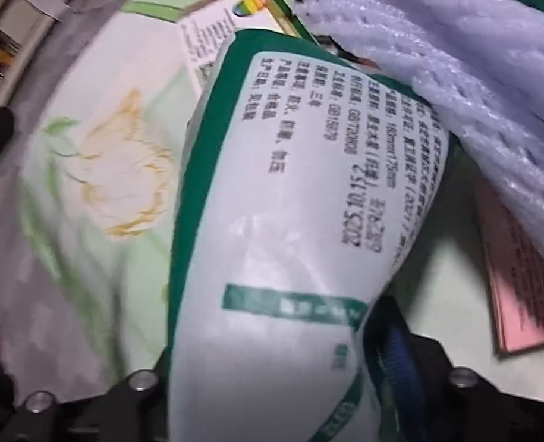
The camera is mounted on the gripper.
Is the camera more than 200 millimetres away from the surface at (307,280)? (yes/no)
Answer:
No.
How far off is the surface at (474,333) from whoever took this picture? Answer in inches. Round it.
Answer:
Approximately 5 inches.
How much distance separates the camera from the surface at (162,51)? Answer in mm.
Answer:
Approximately 248 millimetres.
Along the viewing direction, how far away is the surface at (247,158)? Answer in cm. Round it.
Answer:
Approximately 8 centimetres.
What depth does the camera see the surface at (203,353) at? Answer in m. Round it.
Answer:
Approximately 0.07 metres.
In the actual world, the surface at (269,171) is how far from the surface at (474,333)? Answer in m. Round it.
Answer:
Approximately 0.11 metres.
